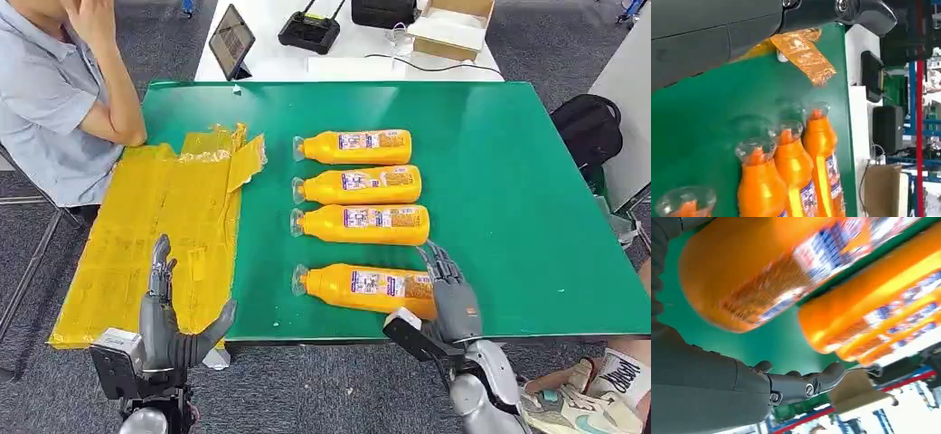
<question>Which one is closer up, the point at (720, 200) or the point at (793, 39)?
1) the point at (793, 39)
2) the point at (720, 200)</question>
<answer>2) the point at (720, 200)</answer>
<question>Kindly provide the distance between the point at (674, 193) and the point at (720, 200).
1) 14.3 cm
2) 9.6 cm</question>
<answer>2) 9.6 cm</answer>
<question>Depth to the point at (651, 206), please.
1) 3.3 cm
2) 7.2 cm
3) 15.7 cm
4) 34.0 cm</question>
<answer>4) 34.0 cm</answer>
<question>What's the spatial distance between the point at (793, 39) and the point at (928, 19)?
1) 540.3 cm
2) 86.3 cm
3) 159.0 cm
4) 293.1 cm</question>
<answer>3) 159.0 cm</answer>
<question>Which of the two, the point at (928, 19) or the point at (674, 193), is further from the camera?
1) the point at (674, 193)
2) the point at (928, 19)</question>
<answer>2) the point at (928, 19)</answer>
